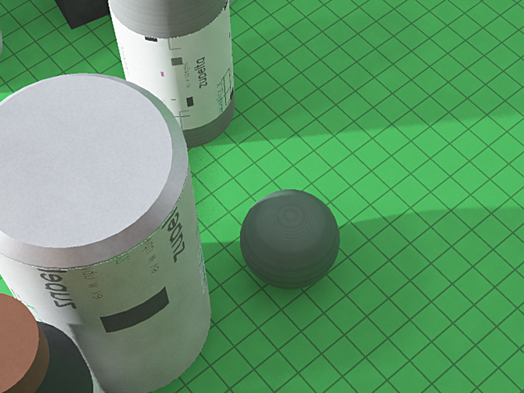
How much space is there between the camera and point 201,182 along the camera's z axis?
1.286 feet

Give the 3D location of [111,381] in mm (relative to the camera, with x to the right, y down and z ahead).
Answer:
(-54, 67, 324)

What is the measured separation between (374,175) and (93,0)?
0.159 meters

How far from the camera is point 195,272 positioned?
0.978ft

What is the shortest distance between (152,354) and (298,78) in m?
0.165

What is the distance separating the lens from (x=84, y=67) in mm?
424

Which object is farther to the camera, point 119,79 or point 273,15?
point 273,15

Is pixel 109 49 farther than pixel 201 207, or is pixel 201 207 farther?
pixel 109 49

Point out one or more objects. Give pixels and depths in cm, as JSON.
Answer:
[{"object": "ball", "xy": [290, 239], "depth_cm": 33.5}]

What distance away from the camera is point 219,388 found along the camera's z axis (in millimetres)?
345

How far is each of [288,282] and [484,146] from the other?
0.392ft

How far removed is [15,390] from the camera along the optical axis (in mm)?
231

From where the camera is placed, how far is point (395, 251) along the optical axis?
0.374 meters

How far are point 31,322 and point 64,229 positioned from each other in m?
0.026

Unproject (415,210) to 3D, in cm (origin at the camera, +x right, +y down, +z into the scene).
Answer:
(6.6, 0.6, 38.4)

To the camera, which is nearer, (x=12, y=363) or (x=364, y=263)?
(x=12, y=363)

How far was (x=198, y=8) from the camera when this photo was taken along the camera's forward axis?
0.327 meters

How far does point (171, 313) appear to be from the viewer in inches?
11.63
